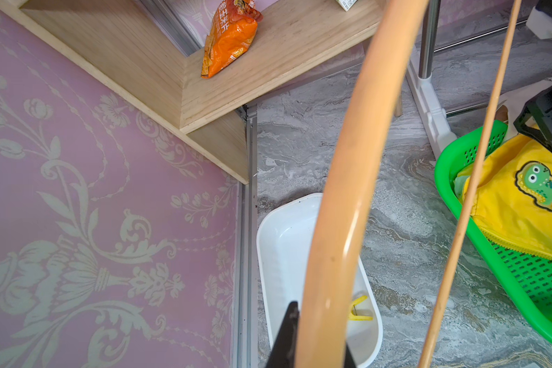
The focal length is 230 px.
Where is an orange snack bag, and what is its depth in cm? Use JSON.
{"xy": [236, 16], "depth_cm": 37.7}
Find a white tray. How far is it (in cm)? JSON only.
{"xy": [285, 230], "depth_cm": 47.1}
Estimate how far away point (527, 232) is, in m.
0.30
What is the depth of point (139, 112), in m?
0.40
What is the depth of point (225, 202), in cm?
56.5
